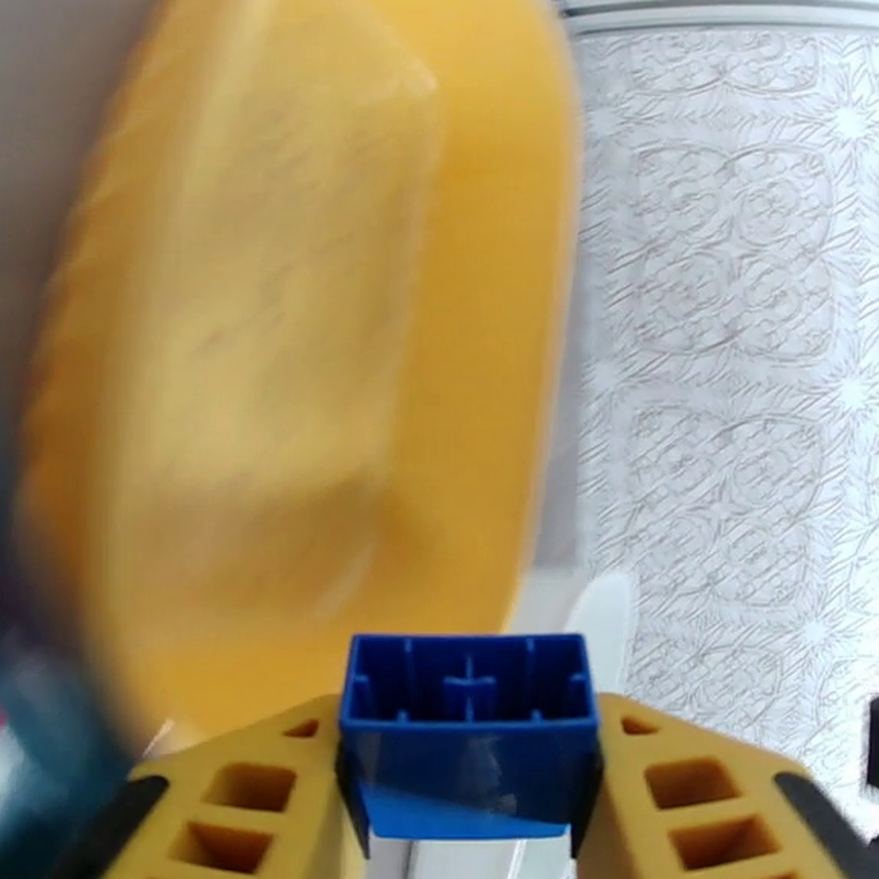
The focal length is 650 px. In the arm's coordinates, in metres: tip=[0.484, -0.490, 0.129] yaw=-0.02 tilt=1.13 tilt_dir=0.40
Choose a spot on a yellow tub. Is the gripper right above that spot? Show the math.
Yellow tub: pixel (286, 421)
Where the gripper would land: (92, 599)
Offset right in the picture: about 0.076 m
Offset up in the picture: about 0.038 m
Picture right, in the arm's axes = (cos(yaw), sin(yaw)) = (cos(-0.02), sin(-0.02)) = (1.000, -0.020)
Picture up, in the arm's axes = (-sin(yaw), cos(yaw)) = (0.020, 1.000)
Move = offset right * picture right + offset up * picture up = 0.076 * (1.000, -0.020) + 0.038 * (0.020, 1.000) = (0.077, 0.036) m
New position = tip + move = (0.484, -0.490) + (0.077, 0.036) = (0.561, -0.454) m
Distance to move = sqrt(0.077^2 + 0.036^2) = 0.085 m
Lined up (within 0.02 m)? 0.085 >= 0.02, so no
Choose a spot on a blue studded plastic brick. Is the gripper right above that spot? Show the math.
Blue studded plastic brick: pixel (469, 734)
Where the gripper would land: (92, 599)
Offset right in the picture: about -0.019 m, after correcting for the viewing angle (in raw pixels, the point is right of the landing spot)
Offset up in the picture: about 0.015 m, after correcting for the viewing angle (in raw pixels, the point is below the landing spot)
Picture right, in the arm's axes = (cos(yaw), sin(yaw)) = (cos(-0.02), sin(-0.02)) = (1.000, -0.020)
Picture up, in the arm's axes = (-sin(yaw), cos(yaw)) = (0.020, 1.000)
Move = offset right * picture right + offset up * picture up = -0.019 * (1.000, -0.020) + 0.015 * (0.020, 1.000) = (-0.019, 0.015) m
New position = tip + move = (0.484, -0.490) + (-0.019, 0.015) = (0.465, -0.475) m
Distance to move = sqrt((-0.019)^2 + 0.015^2) = 0.024 m
Lined up (within 0.02 m)? 0.024 >= 0.02, so no
